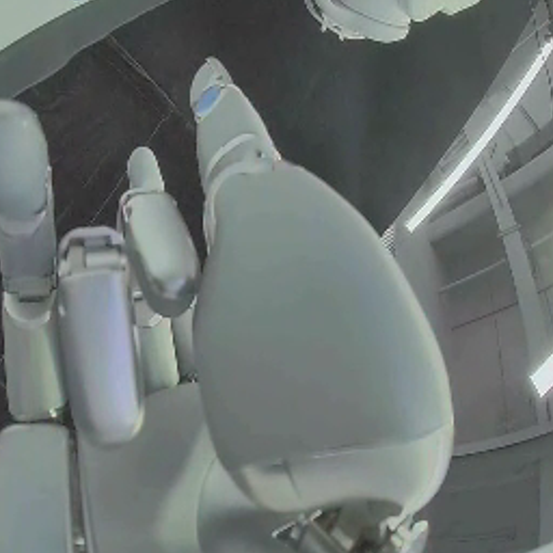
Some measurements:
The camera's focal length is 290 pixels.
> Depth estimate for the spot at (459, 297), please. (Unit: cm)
239.1cm
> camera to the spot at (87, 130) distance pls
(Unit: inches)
24.7in
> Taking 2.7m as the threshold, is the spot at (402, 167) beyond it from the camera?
nope
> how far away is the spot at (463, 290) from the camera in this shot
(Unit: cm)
237.8cm
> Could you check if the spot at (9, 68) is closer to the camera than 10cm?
nope
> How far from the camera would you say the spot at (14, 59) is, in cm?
15.6cm
